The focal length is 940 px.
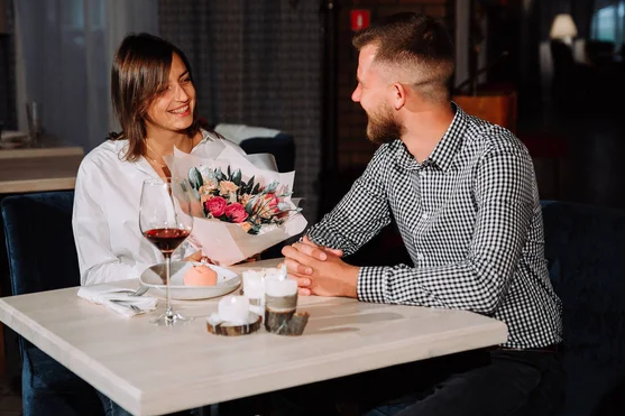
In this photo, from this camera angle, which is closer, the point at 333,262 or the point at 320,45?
the point at 333,262

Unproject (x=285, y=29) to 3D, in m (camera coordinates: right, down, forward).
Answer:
(-0.18, -1.21, 6.33)

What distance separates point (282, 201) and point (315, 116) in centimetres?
428

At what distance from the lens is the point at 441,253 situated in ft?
7.63

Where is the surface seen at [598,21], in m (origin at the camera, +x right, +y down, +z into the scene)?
(1.93, -1.25, 6.31)

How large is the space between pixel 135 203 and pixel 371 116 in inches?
31.1

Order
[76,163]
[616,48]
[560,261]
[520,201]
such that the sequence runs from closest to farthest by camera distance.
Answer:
1. [520,201]
2. [560,261]
3. [76,163]
4. [616,48]

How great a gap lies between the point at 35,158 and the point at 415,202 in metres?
2.75

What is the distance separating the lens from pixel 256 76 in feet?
21.1

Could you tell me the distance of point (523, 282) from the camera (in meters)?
2.22

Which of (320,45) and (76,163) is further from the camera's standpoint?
(320,45)

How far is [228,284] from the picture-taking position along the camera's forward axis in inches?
83.7

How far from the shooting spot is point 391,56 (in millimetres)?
2297

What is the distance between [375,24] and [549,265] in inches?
31.9

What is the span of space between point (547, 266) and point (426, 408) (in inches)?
25.6

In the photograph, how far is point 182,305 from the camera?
2.05 m

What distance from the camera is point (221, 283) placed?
2.14 m

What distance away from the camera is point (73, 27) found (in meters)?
6.46

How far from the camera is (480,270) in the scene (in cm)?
201

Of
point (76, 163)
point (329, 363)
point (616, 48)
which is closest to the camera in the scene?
point (329, 363)

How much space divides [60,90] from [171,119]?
4.16m

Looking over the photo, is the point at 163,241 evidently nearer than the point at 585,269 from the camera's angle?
Yes

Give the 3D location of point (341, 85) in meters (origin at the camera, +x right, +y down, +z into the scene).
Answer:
(0.20, -0.82, 6.29)
